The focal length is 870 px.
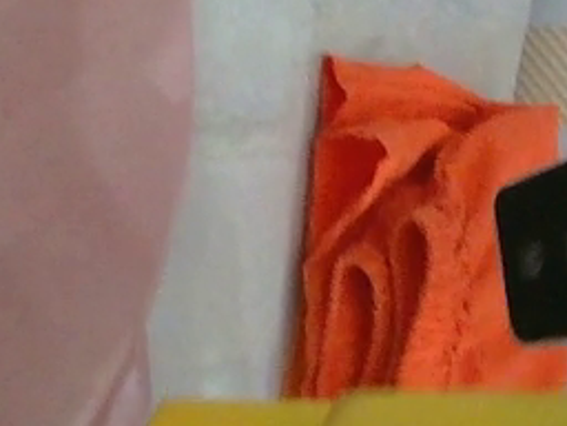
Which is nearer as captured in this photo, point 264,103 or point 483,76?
point 264,103

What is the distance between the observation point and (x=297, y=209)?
0.431m

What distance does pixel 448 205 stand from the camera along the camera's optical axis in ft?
1.449

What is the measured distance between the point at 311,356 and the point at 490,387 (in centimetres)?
11.5

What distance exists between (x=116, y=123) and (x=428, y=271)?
0.723 feet

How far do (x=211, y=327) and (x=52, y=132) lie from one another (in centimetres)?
17.8

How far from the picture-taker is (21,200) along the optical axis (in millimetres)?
220

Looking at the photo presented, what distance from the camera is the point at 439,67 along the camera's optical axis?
55.6 cm

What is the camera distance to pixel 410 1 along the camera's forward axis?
0.505 m

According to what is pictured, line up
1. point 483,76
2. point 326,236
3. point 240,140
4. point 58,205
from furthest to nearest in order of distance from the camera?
point 483,76 > point 326,236 > point 240,140 > point 58,205

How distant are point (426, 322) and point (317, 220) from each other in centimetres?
7.0

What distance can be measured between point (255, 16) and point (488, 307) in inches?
7.89

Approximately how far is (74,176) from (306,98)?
21.0cm

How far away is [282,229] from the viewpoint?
1.384 ft

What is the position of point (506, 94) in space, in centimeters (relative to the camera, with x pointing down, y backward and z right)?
(-9.1, -67.4, 17.0)

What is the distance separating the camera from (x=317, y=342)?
0.433 m

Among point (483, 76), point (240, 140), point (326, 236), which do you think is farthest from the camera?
point (483, 76)

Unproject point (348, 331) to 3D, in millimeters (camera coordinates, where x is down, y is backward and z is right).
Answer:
(57, -430, 31)

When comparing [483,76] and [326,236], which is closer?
[326,236]

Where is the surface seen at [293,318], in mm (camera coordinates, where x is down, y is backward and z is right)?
(53, -443, 5)

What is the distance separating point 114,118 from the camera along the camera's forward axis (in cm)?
23.4

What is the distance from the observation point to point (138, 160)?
24.1 centimetres
